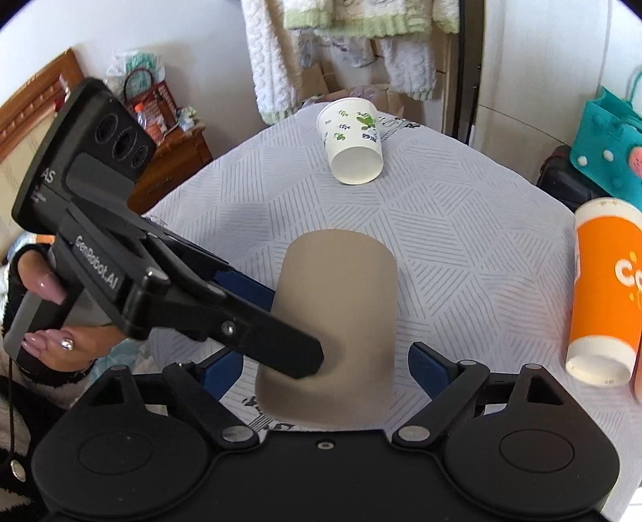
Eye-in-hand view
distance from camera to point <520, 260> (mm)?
about 220 mm
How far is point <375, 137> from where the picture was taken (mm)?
about 268 mm
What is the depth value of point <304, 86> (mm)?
about 1164 mm
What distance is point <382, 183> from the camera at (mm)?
about 290 mm
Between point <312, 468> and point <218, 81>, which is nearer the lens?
point <312, 468>
